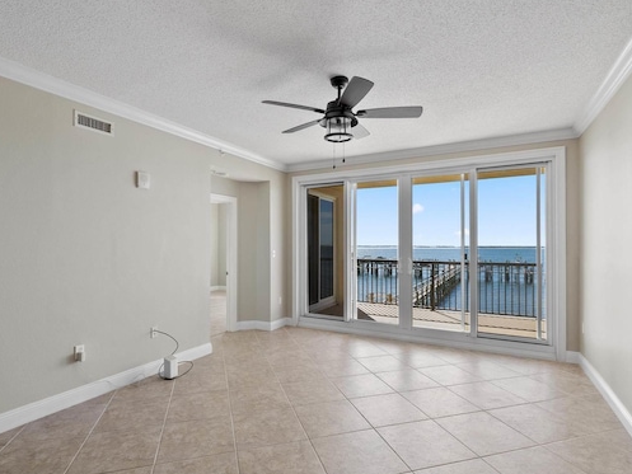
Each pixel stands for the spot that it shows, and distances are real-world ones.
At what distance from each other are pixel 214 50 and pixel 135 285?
2319 mm

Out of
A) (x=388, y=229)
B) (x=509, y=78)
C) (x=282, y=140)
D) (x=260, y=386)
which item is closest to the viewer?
(x=509, y=78)

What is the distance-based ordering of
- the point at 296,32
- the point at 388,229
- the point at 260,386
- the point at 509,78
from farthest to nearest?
the point at 388,229 > the point at 260,386 > the point at 509,78 > the point at 296,32

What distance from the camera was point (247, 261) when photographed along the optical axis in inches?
216

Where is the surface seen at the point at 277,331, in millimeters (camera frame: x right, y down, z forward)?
(-610, 1478, 5421)

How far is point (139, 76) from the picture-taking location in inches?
106

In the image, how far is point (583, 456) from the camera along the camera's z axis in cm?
223

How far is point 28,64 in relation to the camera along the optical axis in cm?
247

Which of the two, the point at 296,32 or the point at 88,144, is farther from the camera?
the point at 88,144

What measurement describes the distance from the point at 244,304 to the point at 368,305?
207cm

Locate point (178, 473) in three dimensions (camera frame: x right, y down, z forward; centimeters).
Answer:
(-82, 140, 203)

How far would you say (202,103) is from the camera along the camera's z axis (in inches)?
126

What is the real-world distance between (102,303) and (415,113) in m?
3.12

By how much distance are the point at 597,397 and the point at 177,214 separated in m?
4.41

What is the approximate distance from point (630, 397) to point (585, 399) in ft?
1.96

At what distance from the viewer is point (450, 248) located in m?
4.76

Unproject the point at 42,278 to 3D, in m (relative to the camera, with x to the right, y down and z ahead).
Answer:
(-2.15, 0.33, 2.66)

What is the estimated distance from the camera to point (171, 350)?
149 inches

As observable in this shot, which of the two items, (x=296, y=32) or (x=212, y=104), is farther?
(x=212, y=104)

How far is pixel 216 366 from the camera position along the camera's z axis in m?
3.81

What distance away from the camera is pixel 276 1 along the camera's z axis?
1.85 metres

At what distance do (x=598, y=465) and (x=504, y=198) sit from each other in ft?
10.1

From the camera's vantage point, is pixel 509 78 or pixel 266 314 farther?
pixel 266 314
